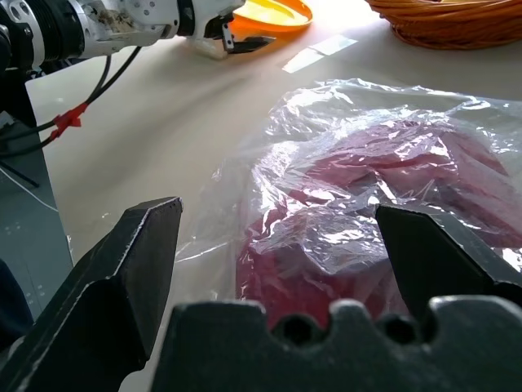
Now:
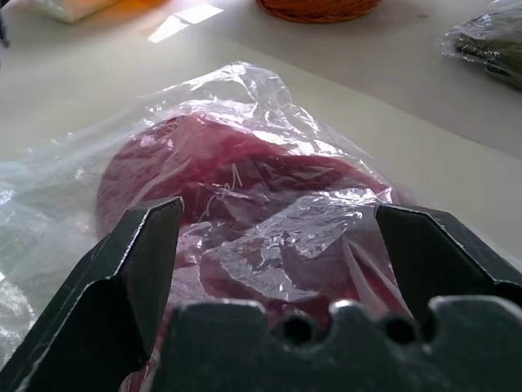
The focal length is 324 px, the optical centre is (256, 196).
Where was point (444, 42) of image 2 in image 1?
out of view
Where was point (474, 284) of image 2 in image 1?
on the gripper
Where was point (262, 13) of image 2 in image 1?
[398, 42]
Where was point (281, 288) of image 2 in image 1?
hidden
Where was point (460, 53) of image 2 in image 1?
out of view
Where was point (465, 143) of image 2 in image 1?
out of view
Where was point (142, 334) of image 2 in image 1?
on the gripper
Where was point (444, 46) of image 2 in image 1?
out of view
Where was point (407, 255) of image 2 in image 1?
on the gripper
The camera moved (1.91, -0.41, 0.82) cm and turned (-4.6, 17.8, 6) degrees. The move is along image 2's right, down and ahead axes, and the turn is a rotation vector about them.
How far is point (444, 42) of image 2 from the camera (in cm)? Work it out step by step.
Match in image 1: out of view, so can't triangulate
Depth ≈ 29.6 cm
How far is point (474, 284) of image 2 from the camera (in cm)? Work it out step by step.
Match in image 1: it moves with the camera, so can't triangulate
Depth ≈ 6.2 cm
